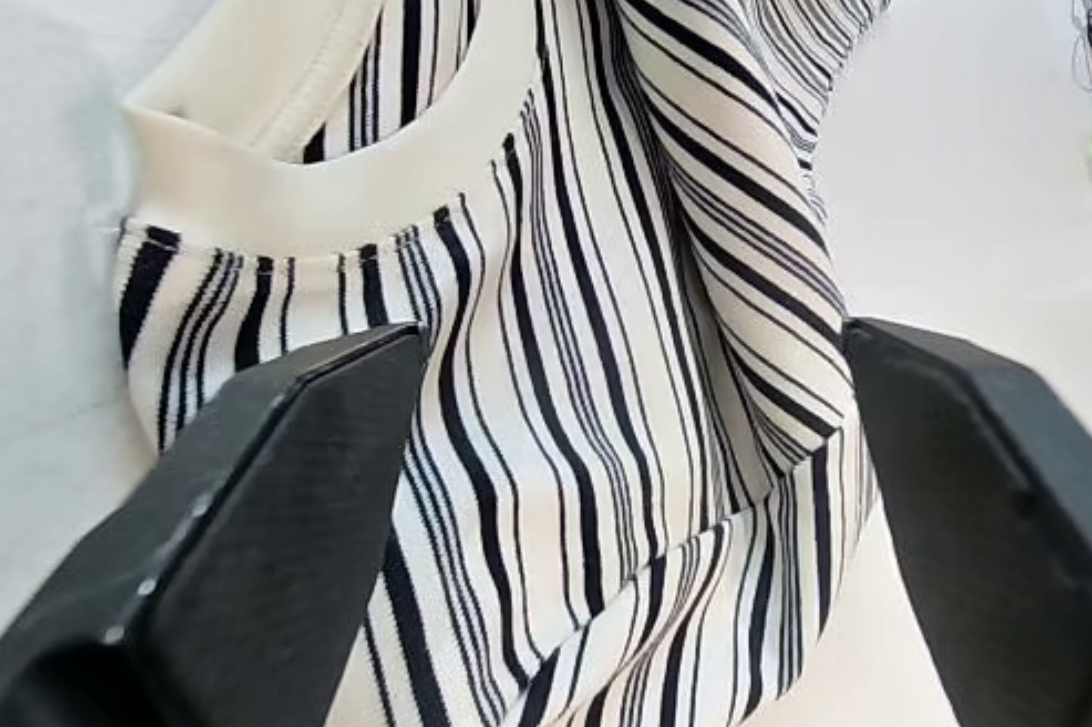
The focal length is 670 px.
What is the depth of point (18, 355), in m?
0.09
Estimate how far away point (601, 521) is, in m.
0.14
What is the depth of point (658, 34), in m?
0.18
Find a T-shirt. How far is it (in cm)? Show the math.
Pixel: (497, 107)
Endpoints: (122, 236), (826, 264)
Apparent span = √((826 - 122)² + (264 - 236)²) = 705 px
True span ≈ 15.6 cm
Distance from the camera = focal length × true span / apparent span = 670 × 15.6 / 705 = 14.8 cm
